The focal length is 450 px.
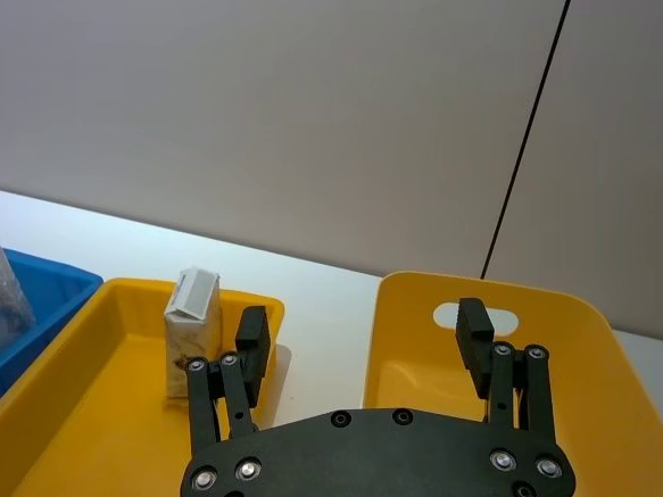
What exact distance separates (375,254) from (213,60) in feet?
1.001

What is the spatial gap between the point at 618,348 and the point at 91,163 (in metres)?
0.664

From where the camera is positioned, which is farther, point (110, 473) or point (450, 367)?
point (450, 367)

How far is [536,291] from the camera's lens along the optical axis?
396 millimetres

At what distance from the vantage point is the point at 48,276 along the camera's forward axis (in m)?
0.444

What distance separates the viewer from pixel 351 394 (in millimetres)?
449

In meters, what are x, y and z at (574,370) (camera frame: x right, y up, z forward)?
(0.225, -0.113, 0.404)

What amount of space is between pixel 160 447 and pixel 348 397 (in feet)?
0.576

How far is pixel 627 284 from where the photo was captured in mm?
508

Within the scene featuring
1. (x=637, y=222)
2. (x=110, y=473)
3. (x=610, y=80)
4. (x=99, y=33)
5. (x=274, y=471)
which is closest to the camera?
(x=274, y=471)

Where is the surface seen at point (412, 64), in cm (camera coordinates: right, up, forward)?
(8.2, 18.7, 45.1)

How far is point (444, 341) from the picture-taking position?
1.477ft

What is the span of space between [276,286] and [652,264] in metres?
0.435

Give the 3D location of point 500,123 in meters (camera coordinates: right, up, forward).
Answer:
(0.176, 0.130, 0.457)

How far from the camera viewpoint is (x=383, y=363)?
466 millimetres

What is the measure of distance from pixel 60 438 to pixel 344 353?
27.0 cm

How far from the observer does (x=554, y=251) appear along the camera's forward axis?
0.517 meters

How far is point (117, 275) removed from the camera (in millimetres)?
551

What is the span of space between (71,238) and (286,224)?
0.937ft

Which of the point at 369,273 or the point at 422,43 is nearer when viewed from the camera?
the point at 422,43

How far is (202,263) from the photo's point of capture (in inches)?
22.99

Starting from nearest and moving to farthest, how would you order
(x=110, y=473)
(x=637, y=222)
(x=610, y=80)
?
(x=110, y=473), (x=610, y=80), (x=637, y=222)

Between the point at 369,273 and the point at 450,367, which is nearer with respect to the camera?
the point at 450,367
